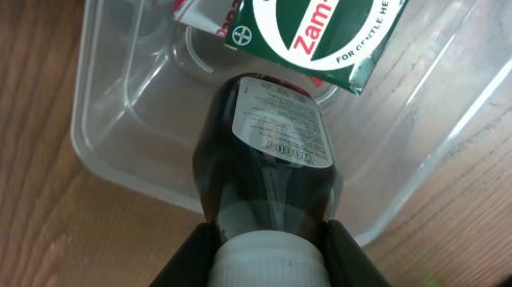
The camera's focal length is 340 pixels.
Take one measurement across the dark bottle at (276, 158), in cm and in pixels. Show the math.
Real span ≈ 4.5 cm
Endpoints: (194, 157), (333, 160)
Span in the image = √((333 - 194)² + (160 - 157)²) = 139 px
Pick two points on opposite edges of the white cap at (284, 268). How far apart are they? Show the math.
Real span ≈ 2.6 cm
Endpoints: (212, 268), (325, 268)
Span in the image = 325 - 212 = 113 px
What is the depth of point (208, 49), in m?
0.211
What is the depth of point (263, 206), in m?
0.086
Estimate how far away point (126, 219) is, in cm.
28.7
